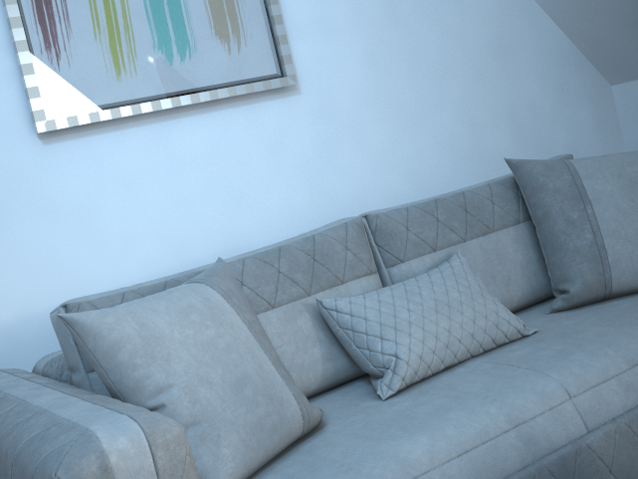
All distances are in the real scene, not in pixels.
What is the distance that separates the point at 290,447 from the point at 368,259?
2.31ft

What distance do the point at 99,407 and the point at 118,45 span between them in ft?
4.98

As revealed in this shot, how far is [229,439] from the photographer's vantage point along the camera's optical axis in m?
1.83

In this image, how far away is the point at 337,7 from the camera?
331 cm

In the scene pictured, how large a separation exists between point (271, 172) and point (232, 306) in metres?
1.14

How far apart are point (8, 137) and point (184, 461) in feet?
4.88

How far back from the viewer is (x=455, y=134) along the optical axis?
361 cm

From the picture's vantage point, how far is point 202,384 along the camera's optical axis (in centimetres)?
185

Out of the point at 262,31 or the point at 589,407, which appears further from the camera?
the point at 262,31

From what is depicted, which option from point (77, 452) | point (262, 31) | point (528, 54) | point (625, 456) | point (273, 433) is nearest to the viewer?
point (77, 452)

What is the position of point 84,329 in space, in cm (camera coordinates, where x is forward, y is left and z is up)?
(183, 49, -19)

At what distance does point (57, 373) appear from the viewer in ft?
7.34

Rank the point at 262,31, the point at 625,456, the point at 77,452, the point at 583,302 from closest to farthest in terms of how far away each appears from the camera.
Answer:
1. the point at 77,452
2. the point at 625,456
3. the point at 583,302
4. the point at 262,31

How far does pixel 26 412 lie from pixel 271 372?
539 millimetres

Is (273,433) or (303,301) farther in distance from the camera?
(303,301)

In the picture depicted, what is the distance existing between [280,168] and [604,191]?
109 centimetres

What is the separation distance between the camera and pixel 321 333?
93.3 inches

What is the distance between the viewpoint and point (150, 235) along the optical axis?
286 cm

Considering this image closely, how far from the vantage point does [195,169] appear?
9.70ft

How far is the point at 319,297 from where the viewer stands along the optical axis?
2401 mm

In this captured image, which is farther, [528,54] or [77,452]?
[528,54]

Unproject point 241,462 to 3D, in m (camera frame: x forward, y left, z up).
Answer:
(1.83, 0.16, -0.46)

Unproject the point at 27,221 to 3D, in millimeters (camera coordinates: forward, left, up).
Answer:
(2636, 885, 54)
